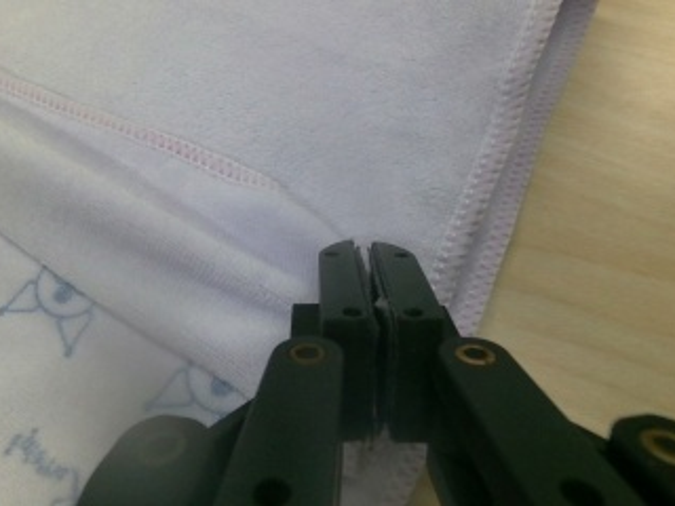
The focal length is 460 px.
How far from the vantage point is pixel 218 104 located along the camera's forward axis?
5.61 inches

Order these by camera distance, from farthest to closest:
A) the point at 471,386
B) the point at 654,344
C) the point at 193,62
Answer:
1. the point at 193,62
2. the point at 654,344
3. the point at 471,386

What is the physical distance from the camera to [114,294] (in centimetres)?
11.2

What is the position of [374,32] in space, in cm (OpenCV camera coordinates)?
(1.2, -6.9, 14.4)

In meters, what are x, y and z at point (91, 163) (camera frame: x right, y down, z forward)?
(-0.074, -0.027, 0.135)

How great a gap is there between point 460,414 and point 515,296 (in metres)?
0.059

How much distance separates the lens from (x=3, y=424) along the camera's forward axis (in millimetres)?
96

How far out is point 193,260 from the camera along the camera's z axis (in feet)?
0.356

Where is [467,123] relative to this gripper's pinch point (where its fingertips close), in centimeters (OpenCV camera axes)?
(2.8, -3.9, 0.4)

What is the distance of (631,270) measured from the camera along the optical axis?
11.8 centimetres

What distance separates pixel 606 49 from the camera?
0.148m

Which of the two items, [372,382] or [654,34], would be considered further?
[654,34]

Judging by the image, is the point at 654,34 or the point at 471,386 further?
the point at 654,34

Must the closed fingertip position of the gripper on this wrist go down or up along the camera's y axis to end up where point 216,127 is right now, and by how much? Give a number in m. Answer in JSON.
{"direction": "up", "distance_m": 0.045}

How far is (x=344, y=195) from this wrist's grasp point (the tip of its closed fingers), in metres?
0.022

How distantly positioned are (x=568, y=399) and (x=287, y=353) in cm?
7.3

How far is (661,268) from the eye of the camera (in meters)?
0.117

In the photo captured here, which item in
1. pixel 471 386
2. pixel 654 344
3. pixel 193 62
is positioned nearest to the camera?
pixel 471 386

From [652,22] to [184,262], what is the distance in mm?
165

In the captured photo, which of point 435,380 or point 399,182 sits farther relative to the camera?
point 399,182

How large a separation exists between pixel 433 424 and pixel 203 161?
94 millimetres

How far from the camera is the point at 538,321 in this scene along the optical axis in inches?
4.49

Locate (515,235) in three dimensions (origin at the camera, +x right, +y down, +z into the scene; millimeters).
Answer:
(44, -4, 115)

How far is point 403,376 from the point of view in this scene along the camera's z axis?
7.6 cm

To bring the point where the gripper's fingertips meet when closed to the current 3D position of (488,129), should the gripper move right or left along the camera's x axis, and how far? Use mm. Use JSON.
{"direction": "right", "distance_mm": 32}

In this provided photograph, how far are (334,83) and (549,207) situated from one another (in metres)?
0.071

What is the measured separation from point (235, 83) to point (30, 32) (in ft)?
0.321
